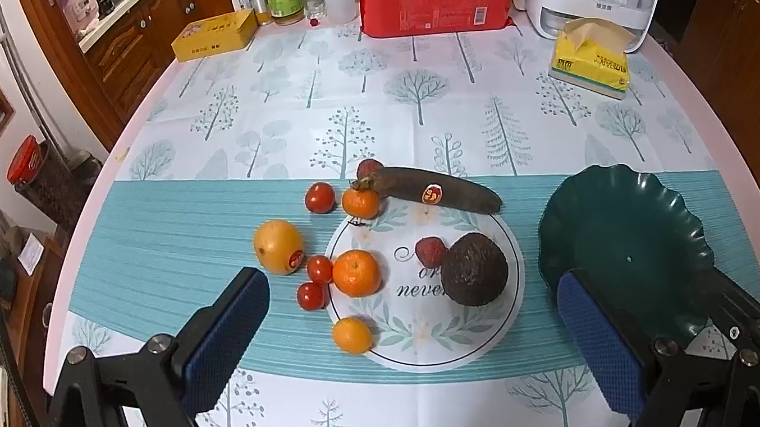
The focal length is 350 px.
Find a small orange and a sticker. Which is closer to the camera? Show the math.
Small orange: pixel (356, 273), depth ≈ 29.8 cm
Sticker: pixel (431, 194), depth ≈ 36.0 cm
Depths: 29.8 < 36.0
Answer: small orange
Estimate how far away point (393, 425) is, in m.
0.240
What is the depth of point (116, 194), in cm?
39.4
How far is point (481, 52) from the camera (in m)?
0.569
